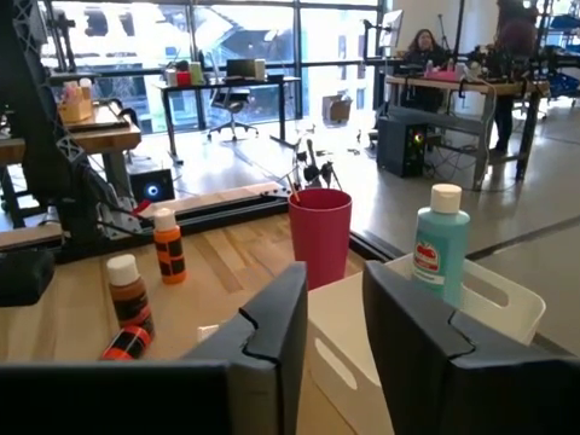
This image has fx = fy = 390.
What's the depth to the point at 531,190? In metres, please. Answer in JSON.
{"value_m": 3.13}

Measure how much further back the point at 334,158 is relative to the point at 328,343. In metres, please. Answer in JSON.
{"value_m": 3.84}

So how far away from us is the point at 338,93 in this picture? In metres, please. Answer in JSON.
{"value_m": 5.13}

